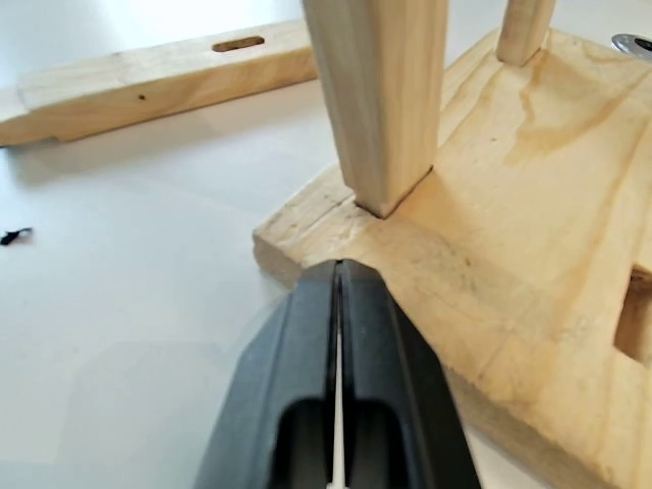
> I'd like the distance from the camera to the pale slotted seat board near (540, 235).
I'd say 109 mm.
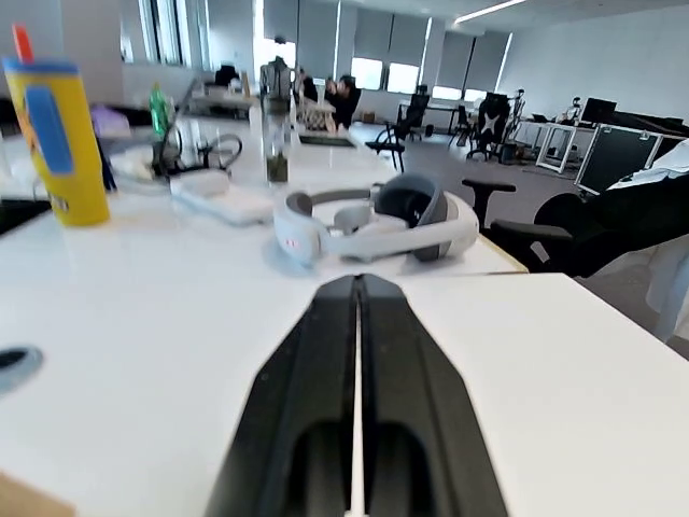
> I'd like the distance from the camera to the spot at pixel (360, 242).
I'd say 418 mm.
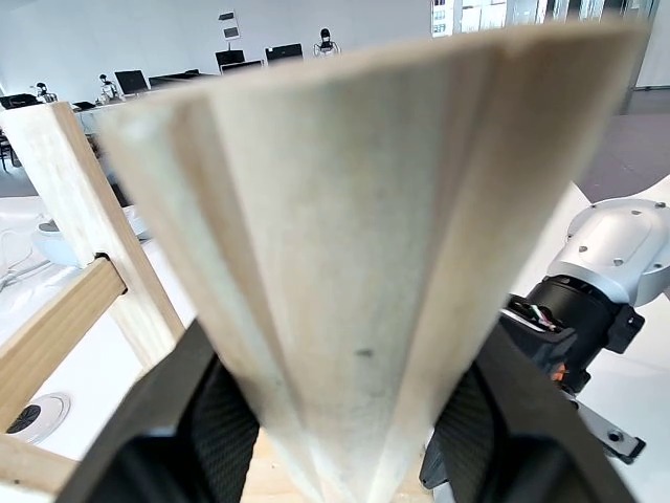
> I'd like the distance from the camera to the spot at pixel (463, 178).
I'd say 40 mm.
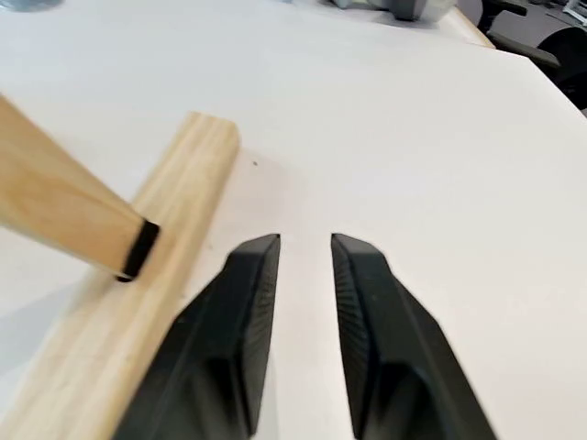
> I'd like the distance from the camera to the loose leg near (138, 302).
I'd say 116 mm.
